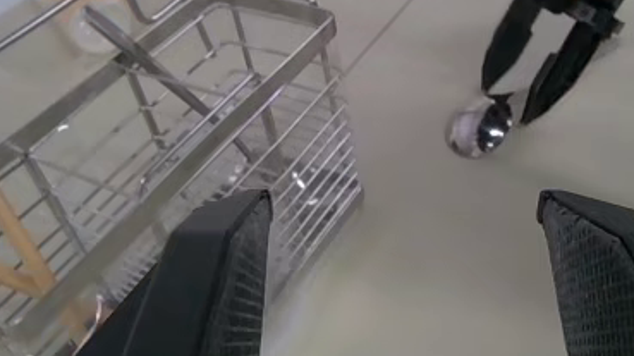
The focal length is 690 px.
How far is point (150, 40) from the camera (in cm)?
33.2
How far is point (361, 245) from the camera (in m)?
0.387
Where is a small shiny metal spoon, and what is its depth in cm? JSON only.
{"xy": [478, 126], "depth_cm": 42.2}
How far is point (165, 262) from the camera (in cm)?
7.4
